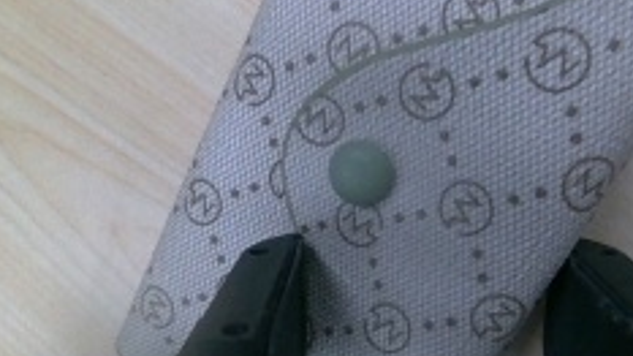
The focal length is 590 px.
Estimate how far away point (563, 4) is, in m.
0.067
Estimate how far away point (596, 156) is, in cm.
7.1
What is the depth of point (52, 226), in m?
0.138
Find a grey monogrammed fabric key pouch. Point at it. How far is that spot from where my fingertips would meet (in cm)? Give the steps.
Where the fingertips would meet: pixel (420, 289), depth ~ 11.2 cm
Grey monogrammed fabric key pouch: pixel (444, 50), depth ~ 7.0 cm
Forward = object depth - fingertip depth = 7.0 - 11.2 = -4.2 cm
Right of the fingertips ~ 0.0 cm
Down from the fingertips ~ -3.2 cm
Straight-line distance = sqrt(forward**2 + right**2 + down**2) = sqrt((-4.2)**2 + 0.0**2 + (-3.2)**2) = 5.3 cm
